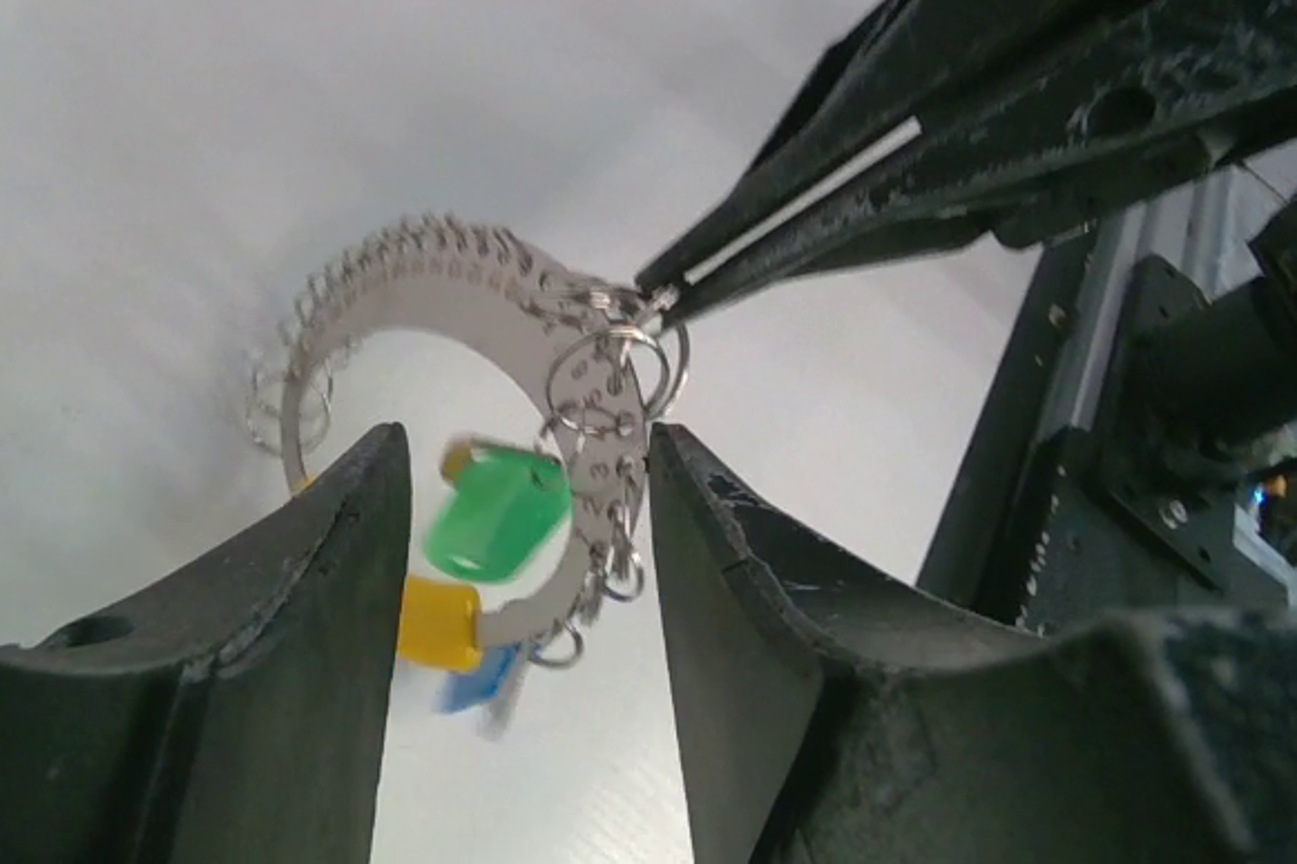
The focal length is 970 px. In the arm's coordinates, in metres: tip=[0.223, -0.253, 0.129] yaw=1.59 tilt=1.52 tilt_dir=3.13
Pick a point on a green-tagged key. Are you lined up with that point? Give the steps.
Green-tagged key: pixel (510, 505)
Where the gripper would land, going straight down: (340, 671)
Offset right in the picture ~ 0.012 m
Offset up in the picture ~ 0.010 m
Picture right, in the arm's axes = (cos(yaw), sin(yaw)) = (cos(1.59), sin(1.59)) = (-0.019, 1.000)
Picture up, in the arm's axes = (-sin(yaw), cos(yaw)) = (-1.000, -0.019)
Move = offset right * picture right + offset up * picture up = 0.012 * (-0.019, 1.000) + 0.010 * (-1.000, -0.019) = (-0.010, 0.012) m
New position = tip + move = (0.223, -0.253) + (-0.010, 0.012) = (0.213, -0.241) m
Length of the move = sqrt((-0.010)**2 + 0.012**2) = 0.016 m
Lined up (within 0.02 m)? 0.016 < 0.02, so yes
